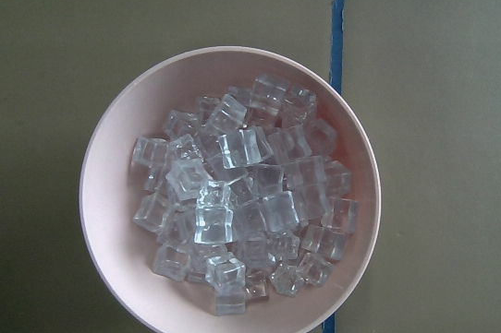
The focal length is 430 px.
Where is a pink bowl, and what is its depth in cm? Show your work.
Position in the image: (173, 308)
Opposite edges: (122, 91), (338, 307)
Apparent size = sqrt((338 - 122)^2 + (307 - 91)^2) = 305 px
True size: about 20.1 cm
Distance from the camera = focal length * true size / apparent size = 430 * 20.1 / 305 = 28.3 cm
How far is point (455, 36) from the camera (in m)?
0.360
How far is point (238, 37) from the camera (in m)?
0.378
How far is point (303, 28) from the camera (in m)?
0.372
